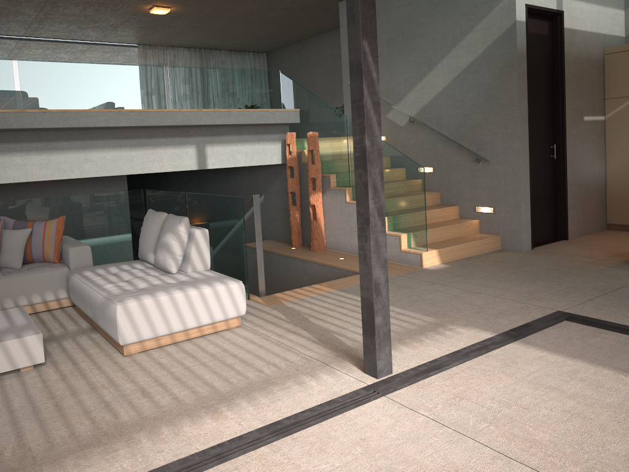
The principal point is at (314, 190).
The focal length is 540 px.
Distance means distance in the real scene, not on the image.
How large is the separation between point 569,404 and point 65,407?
276 centimetres

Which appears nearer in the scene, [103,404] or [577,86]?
[103,404]

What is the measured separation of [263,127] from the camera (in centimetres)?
775

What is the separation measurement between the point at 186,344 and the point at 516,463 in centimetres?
246

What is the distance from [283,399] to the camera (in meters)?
3.03

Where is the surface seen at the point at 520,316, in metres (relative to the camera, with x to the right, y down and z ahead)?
(1.60, 0.98, 4.21)

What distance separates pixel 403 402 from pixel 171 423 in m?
1.24

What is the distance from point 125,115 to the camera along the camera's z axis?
249 inches

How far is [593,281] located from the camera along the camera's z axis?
5.10m

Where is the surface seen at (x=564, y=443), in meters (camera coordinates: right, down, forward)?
(1.14, 1.16, 2.48)

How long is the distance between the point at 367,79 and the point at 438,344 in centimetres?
189

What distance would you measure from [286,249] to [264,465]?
5.21 metres

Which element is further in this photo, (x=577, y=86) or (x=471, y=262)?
(x=577, y=86)

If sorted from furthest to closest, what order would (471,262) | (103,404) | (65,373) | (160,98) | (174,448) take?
(160,98)
(471,262)
(65,373)
(103,404)
(174,448)

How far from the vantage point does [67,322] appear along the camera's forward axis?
15.5 ft

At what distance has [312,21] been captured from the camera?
488 inches

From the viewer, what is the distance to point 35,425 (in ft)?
9.48

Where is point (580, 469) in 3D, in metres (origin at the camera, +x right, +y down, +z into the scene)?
(1.12, 1.17, 2.28)

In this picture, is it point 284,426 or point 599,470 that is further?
point 284,426

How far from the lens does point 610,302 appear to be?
4.44 meters

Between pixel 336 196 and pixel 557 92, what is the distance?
3.19m

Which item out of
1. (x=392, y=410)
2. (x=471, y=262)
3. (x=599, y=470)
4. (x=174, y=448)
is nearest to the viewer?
(x=599, y=470)

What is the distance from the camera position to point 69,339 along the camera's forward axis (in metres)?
4.27
